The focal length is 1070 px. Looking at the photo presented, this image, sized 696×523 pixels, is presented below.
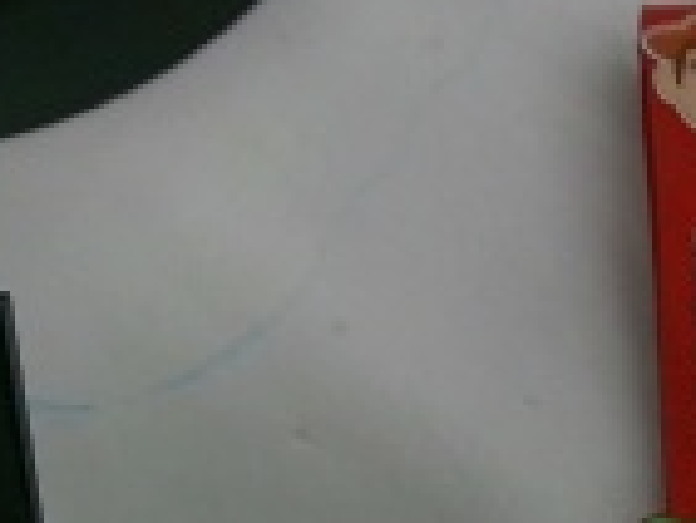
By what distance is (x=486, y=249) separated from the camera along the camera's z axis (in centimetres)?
14.8

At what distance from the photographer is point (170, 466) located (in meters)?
0.143

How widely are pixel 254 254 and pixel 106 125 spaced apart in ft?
0.101

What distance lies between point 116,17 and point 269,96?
0.025 meters

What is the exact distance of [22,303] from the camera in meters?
0.153

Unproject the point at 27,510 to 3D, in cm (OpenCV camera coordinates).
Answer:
(-2.7, 2.1, 9.1)

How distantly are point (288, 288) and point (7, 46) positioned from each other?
1.90 inches

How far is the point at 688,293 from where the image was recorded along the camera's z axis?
0.132m

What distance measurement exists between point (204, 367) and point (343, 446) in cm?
2.2

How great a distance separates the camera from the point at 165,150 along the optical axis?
15.9 cm

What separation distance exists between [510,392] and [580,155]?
0.036m

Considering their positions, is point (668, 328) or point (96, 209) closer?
point (668, 328)

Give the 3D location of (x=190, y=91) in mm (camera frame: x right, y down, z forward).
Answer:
(-23, -25, 161)

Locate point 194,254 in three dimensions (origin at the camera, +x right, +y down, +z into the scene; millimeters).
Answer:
(-21, -1, 153)

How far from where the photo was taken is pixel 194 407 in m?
0.146

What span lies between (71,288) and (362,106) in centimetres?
4.9

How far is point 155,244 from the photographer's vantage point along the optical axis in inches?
6.07

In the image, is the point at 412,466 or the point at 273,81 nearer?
the point at 412,466

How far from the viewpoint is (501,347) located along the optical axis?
14.4 cm

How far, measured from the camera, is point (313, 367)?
0.146 meters
